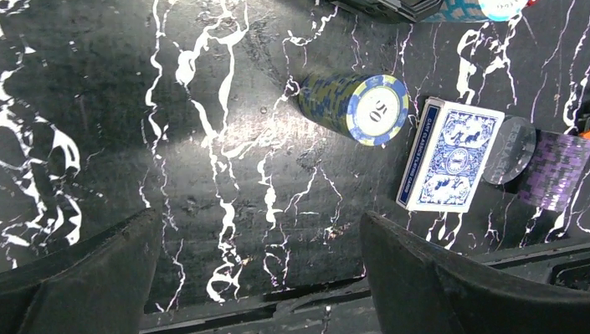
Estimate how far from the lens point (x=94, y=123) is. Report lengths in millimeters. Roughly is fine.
211 millimeters.
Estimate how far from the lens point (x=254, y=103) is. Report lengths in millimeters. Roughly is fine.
245 millimeters.
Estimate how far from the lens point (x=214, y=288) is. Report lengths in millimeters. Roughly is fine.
283 millimeters.
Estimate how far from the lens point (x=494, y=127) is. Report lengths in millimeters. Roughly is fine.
309 millimeters.
